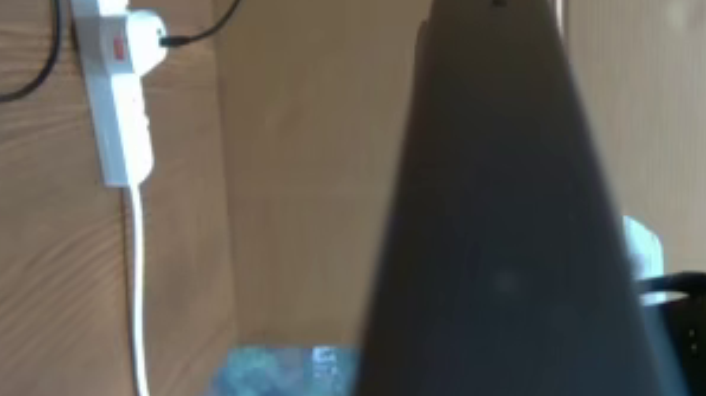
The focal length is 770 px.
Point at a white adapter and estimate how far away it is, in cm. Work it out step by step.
Position in the image: (119, 32)
Opposite edges: (84, 68), (163, 53)
Apparent span = √((163 - 84)² + (68 - 53)²) = 80 px
Real span ≈ 6.5 cm
Depth = focal length · real span / apparent span = 770 · 6.5 / 80 = 62.6 cm
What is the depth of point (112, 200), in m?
0.695
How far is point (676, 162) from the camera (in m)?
1.020
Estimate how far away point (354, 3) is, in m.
0.992
